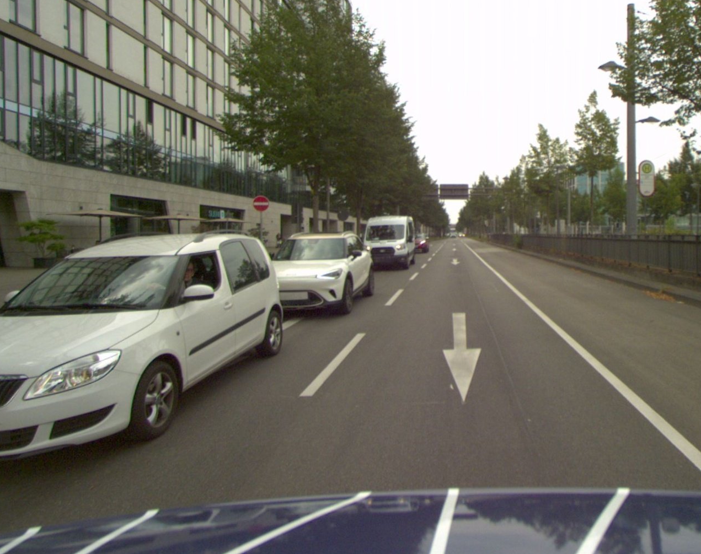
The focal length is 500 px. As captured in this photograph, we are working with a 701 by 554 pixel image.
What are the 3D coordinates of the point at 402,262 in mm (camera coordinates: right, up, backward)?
(2399, 620, -21321)

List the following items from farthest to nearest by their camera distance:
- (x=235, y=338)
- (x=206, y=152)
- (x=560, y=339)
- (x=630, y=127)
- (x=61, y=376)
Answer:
1. (x=206, y=152)
2. (x=630, y=127)
3. (x=560, y=339)
4. (x=235, y=338)
5. (x=61, y=376)

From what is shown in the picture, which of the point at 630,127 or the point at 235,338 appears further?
the point at 630,127

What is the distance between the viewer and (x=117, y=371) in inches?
161

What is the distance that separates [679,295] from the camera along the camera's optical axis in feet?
32.1

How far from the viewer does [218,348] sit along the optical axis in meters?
5.53

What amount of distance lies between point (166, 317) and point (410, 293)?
9.39 m

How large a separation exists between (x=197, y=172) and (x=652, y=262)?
34.3m

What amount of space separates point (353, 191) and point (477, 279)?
1694cm

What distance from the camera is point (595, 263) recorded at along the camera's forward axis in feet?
55.4

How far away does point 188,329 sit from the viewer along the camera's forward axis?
5.00 meters

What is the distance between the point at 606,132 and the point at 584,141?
125 cm

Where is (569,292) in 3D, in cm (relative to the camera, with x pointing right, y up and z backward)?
(572, -45, -1221)

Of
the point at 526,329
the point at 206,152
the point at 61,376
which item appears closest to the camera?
the point at 61,376

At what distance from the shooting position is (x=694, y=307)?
8.47m

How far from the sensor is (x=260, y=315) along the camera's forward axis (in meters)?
6.48

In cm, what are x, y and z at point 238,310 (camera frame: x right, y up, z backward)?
(-114, -35, -592)

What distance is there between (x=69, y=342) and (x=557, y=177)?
94.2 ft

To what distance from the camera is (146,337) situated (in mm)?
4500

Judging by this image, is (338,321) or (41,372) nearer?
(41,372)

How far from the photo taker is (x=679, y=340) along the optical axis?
6.53m

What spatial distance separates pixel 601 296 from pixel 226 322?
933cm

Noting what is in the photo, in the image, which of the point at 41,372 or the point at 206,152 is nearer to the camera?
the point at 41,372
